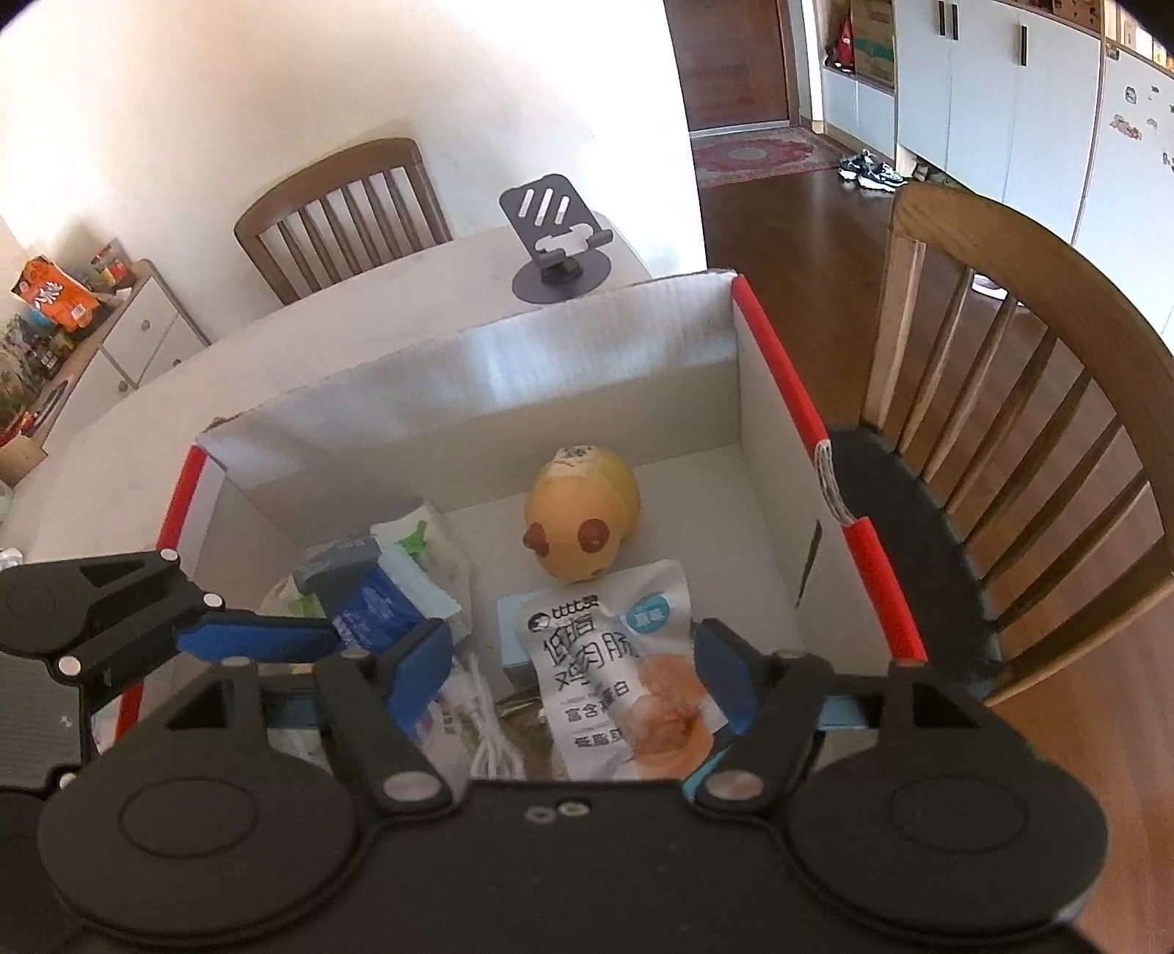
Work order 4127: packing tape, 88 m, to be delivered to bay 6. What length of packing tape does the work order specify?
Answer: 88 m
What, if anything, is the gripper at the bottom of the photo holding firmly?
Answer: The gripper does not appear to be holding anything firmly, as its jaws are open over the box.
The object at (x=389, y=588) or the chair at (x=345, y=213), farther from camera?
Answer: The chair.
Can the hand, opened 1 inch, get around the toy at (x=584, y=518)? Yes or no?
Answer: No.
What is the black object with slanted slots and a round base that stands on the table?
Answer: It appears to be a stand for a phone or tablet.
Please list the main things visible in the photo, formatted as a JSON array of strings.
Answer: ["white box with red edges", "yellow and orange rounded object", "white food packet with Chinese text", "blue and white packets", "white cord", "black phone stand", "table", "wooden chairs", "white cabinets", "shoes", "red patterned rug", "brown door", "black and blue gripper"]
